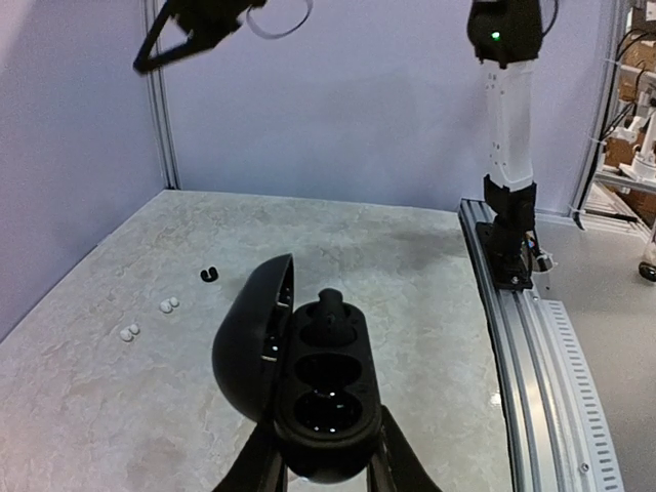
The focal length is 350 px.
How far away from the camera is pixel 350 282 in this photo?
1.701ft

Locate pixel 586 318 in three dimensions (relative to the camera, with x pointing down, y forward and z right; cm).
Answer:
(12.0, 43.0, 40.8)

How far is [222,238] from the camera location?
0.622 meters

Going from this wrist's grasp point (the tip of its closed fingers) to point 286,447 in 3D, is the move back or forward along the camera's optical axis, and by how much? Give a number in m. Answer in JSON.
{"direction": "back", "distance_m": 0.029}

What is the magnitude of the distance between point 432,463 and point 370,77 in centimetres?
66.4

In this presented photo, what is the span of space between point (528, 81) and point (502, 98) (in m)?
0.046

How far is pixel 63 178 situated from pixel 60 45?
0.249 m

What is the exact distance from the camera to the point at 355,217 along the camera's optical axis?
683 millimetres

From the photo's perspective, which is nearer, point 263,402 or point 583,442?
point 263,402

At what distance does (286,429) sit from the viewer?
6.4 cm

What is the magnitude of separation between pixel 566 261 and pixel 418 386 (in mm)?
421

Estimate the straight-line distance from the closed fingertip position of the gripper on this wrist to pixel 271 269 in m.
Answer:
0.048

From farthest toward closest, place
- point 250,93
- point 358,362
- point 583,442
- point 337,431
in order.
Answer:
point 250,93 → point 583,442 → point 358,362 → point 337,431

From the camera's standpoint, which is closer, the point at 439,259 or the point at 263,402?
the point at 263,402

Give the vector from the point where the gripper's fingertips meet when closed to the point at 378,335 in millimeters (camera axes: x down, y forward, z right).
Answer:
(67, 335, 67)

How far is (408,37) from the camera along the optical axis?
0.593 m

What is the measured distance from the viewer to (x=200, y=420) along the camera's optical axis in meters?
0.319

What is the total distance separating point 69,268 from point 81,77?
0.367 meters

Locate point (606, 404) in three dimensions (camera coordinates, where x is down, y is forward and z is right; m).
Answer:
(0.203, 0.302, 0.349)

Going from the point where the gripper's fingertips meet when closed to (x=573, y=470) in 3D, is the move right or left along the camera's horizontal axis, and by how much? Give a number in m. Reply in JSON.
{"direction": "right", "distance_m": 0.257}

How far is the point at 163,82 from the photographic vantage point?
736 mm

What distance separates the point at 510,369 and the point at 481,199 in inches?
18.62

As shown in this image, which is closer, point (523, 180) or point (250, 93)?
point (523, 180)

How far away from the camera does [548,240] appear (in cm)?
61.5

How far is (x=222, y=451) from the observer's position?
0.955 feet

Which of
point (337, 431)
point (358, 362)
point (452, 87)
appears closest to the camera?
point (337, 431)

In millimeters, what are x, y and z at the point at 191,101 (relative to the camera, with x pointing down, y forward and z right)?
(-337, 756, -324)
